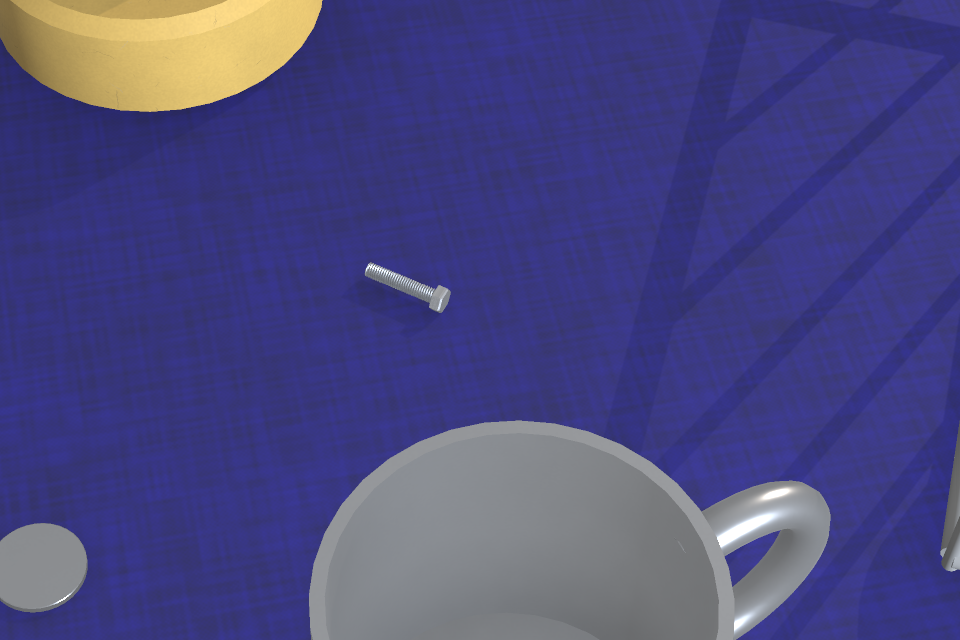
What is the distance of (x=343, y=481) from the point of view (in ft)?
1.644

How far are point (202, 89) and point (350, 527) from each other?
19.2 cm

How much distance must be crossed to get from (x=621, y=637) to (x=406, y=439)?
0.078 m

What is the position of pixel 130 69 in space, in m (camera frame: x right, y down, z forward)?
(-0.092, -0.066, 0.551)

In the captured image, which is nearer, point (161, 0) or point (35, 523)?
point (35, 523)

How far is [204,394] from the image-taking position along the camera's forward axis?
515mm

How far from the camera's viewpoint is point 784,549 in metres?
0.446

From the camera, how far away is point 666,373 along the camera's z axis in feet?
1.714

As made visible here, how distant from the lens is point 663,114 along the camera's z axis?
57.4 cm

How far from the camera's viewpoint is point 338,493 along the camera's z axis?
499 mm

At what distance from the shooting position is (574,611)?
46.9cm

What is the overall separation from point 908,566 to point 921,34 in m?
0.175

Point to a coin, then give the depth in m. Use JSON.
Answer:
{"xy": [41, 567], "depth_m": 0.483}

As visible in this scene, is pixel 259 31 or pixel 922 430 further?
pixel 259 31

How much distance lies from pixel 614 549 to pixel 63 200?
7.63 inches

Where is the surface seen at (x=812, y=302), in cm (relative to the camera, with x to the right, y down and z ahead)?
(8.5, -0.4, 53.7)

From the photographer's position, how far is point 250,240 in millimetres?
544

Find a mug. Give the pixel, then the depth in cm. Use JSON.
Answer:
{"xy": [551, 545], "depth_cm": 45.0}

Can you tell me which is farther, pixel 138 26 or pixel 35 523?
pixel 138 26
